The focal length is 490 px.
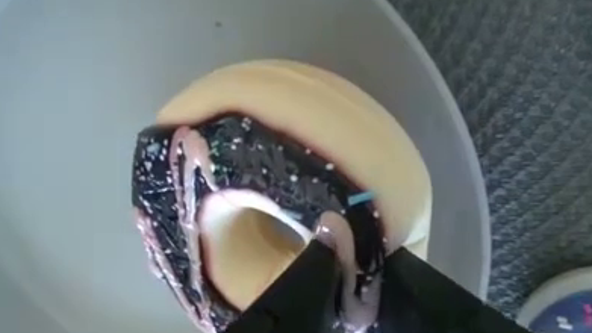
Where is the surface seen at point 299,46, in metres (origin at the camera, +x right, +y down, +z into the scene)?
(0.001, -0.030, 0.127)

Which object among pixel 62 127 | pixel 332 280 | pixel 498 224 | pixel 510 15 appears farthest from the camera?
pixel 62 127

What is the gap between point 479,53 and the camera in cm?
12.2

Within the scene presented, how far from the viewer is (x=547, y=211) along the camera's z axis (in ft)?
0.436

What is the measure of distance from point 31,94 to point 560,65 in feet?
0.512

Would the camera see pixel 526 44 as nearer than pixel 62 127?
Yes

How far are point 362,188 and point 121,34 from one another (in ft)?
0.296

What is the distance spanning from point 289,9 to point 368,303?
72 millimetres

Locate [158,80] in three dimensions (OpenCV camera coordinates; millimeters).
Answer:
(-40, -25, 147)

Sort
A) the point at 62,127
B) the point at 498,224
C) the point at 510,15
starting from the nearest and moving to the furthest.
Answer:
the point at 510,15, the point at 498,224, the point at 62,127

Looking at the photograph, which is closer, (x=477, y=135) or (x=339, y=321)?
(x=339, y=321)

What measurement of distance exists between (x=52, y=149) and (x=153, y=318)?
0.074 m

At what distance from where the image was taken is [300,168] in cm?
9.5

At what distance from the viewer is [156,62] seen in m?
0.144

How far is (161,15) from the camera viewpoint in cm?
13.7

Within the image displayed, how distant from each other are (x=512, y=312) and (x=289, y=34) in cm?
10.7

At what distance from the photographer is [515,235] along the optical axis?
0.138m

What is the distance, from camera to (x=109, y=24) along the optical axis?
143 millimetres

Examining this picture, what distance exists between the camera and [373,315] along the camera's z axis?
3.88 inches

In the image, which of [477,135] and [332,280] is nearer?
[332,280]

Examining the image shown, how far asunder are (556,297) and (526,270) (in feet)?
0.050

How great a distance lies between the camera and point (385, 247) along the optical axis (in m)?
0.095

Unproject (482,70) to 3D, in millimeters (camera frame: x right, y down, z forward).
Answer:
(47, -24, 123)
